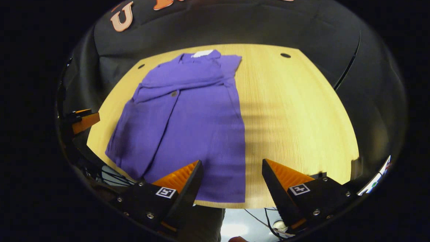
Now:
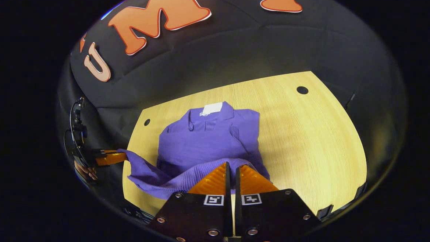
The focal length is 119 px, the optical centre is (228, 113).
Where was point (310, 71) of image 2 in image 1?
[298, 49]
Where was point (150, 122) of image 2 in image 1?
[144, 66]
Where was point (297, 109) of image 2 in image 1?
[276, 64]
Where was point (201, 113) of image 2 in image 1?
[192, 56]
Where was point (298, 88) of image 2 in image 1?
[282, 54]
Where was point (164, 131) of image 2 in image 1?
[155, 67]
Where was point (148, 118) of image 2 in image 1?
[143, 63]
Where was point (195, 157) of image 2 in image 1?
[175, 78]
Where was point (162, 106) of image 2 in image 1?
[159, 57]
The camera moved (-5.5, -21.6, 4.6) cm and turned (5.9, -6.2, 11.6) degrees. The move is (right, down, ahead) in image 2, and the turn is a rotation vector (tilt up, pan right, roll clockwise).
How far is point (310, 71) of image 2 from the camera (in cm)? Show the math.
Match in image 1: (298, 49)
Lens distortion: too large to triangulate
Depth by eye ≈ 51.1 cm
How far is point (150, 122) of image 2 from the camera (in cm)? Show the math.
Match in image 1: (144, 66)
Lens distortion: too large to triangulate
Depth by eye ≈ 58.4 cm
